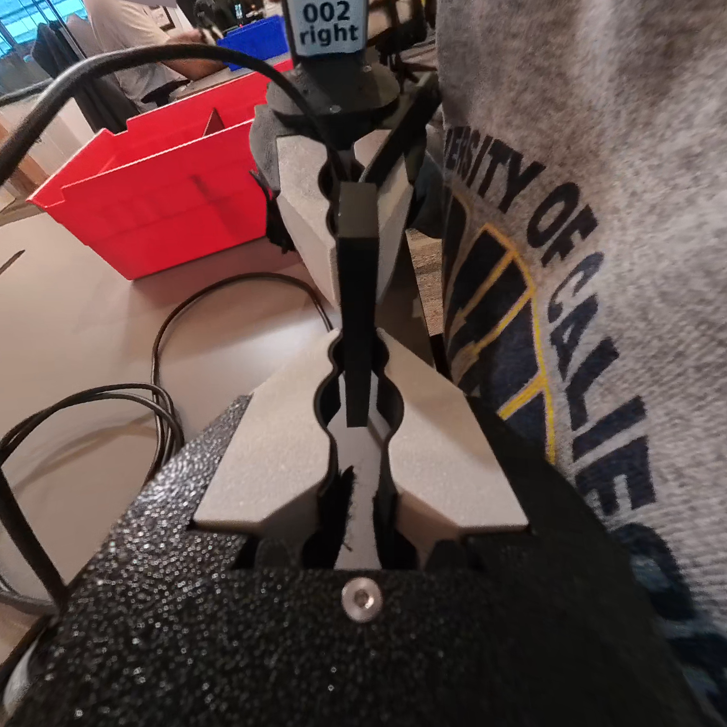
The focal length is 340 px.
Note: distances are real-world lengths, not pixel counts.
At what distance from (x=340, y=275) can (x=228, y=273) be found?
0.286 metres

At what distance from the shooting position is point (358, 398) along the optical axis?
13.7 cm

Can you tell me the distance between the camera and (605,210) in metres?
0.075

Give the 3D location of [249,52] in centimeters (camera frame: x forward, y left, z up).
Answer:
(142.9, 48.6, 132.0)

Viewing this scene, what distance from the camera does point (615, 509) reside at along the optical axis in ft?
0.220

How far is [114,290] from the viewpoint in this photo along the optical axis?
37.1 centimetres

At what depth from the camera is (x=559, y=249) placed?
0.089 metres

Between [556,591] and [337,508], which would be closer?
[556,591]

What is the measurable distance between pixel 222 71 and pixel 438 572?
6.698 ft

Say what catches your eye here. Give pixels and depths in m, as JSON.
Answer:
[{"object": "desk", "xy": [65, 320], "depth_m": 0.354}, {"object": "hub", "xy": [357, 294], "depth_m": 0.095}, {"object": "red bin", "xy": [165, 206], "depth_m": 0.317}]

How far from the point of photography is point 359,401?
0.455 feet

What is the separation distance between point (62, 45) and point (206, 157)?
184.0 cm

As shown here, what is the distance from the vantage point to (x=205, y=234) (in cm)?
34.8

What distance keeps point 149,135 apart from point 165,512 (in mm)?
547

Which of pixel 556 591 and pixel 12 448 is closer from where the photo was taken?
pixel 556 591

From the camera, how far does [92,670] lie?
0.045m

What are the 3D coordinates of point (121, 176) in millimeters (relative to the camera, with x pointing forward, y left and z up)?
(288, 210, 162)

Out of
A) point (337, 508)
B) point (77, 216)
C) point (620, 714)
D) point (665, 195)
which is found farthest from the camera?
point (77, 216)
